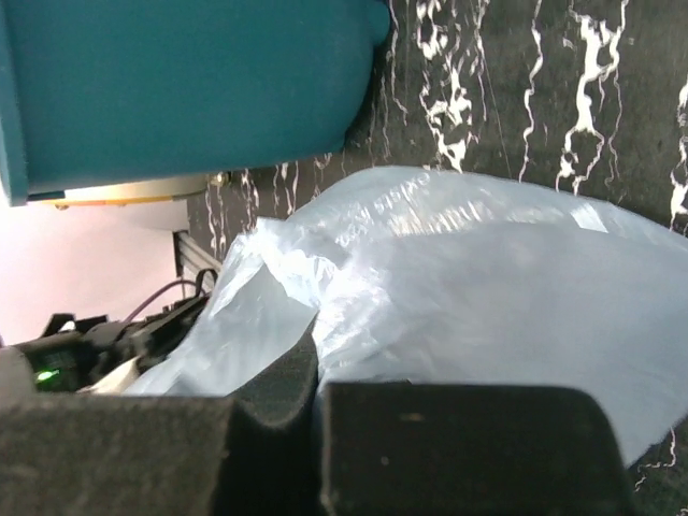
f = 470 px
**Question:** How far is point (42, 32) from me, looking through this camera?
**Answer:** 9.2 inches.

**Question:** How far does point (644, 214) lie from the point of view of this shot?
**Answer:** 9.9 inches.

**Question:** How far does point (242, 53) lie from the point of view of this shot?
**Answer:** 12.1 inches.

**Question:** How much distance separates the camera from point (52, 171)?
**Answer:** 11.2 inches.

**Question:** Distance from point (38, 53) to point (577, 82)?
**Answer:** 11.6 inches.

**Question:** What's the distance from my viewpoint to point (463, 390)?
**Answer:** 1.3 inches.

